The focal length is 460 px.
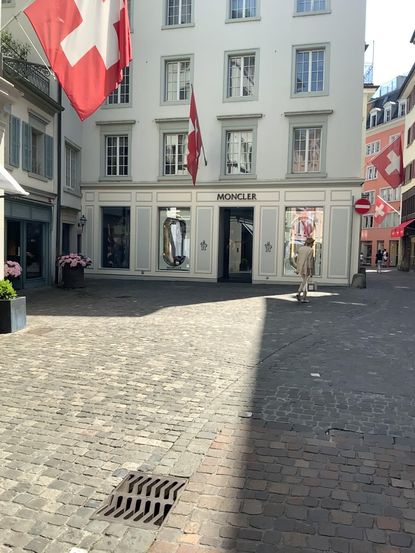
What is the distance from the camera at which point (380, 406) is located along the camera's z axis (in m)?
3.93

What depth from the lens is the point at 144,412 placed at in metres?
3.81

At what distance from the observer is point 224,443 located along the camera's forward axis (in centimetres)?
326

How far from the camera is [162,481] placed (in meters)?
2.76

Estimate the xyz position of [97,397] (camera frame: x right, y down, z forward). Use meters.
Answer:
(-0.99, 1.09, 4.12)

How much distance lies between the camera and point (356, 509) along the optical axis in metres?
2.42

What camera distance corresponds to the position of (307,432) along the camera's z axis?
3447mm

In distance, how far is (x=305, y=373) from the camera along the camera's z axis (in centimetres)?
494

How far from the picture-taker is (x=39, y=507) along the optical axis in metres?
2.44

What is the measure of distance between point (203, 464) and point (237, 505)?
20.1 inches

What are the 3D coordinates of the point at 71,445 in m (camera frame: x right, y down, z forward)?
(-0.94, 1.17, 3.18)

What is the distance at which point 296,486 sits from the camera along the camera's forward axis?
2.67 meters

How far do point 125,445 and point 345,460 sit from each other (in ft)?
4.88

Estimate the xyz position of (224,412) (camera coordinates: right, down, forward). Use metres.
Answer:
(0.14, 1.15, 3.84)
